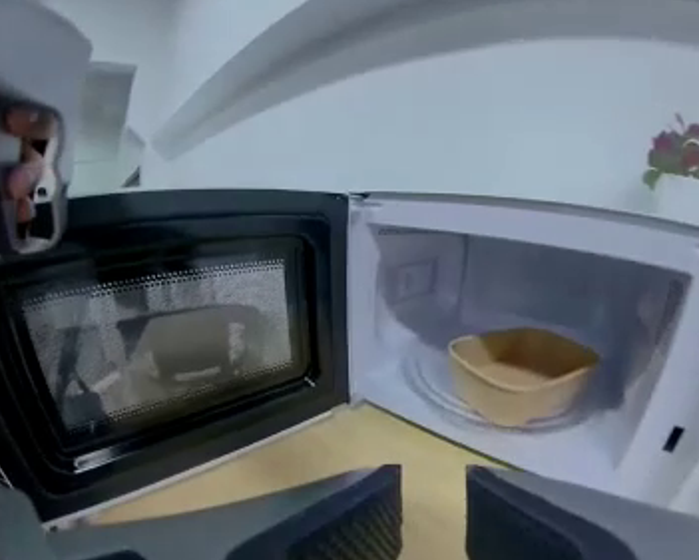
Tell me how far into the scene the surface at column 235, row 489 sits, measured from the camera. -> 25.2 centimetres
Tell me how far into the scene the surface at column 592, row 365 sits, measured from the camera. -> 24.2 centimetres
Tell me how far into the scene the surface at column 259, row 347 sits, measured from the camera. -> 29.7 centimetres
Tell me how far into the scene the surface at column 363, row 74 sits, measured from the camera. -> 75.3 centimetres
